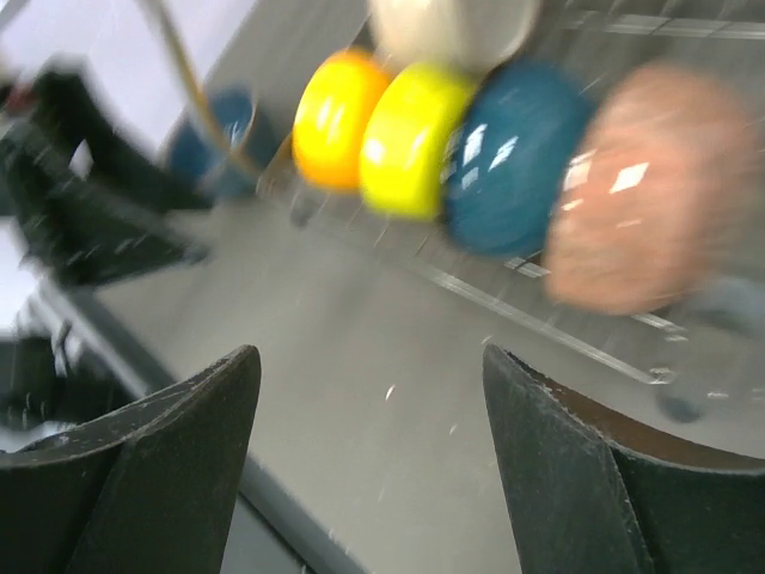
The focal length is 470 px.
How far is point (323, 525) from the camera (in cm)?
36.6
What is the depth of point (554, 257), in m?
0.21
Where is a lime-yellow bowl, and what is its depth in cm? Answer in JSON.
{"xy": [412, 126], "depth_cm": 28.8}
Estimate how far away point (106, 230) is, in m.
0.26
